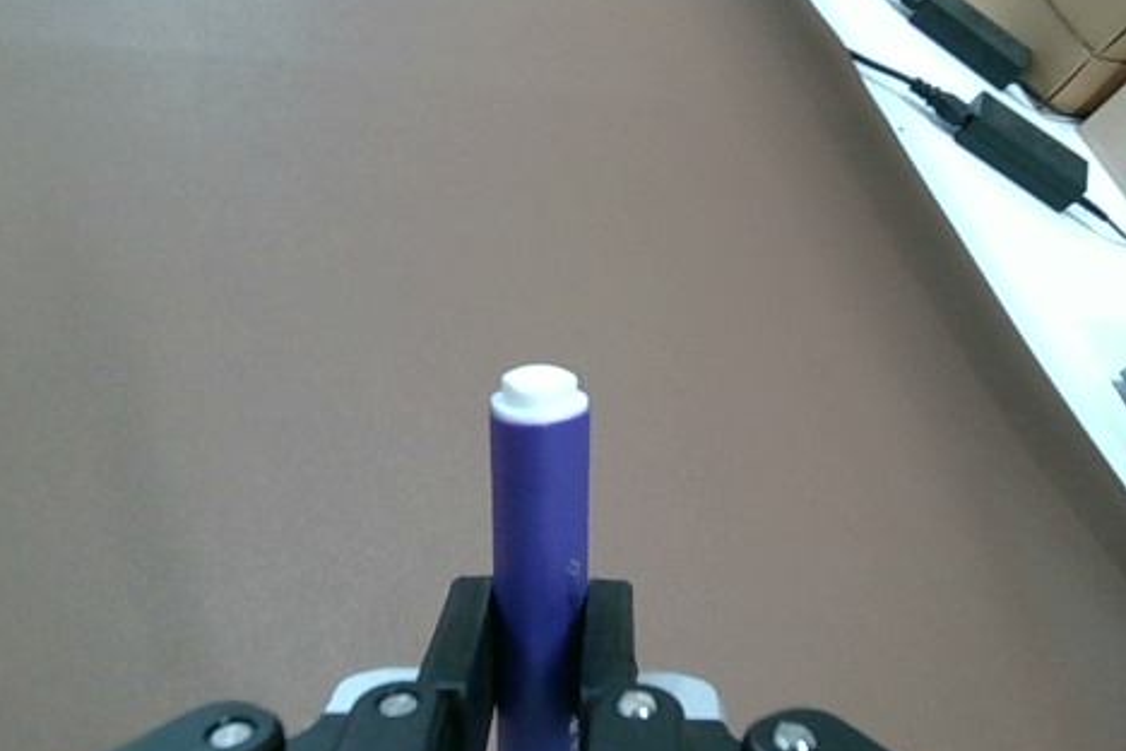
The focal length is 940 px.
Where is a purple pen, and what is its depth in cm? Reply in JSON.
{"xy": [537, 407], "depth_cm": 14.2}
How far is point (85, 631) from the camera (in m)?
0.293
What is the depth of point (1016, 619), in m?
0.451
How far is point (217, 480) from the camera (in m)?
0.338
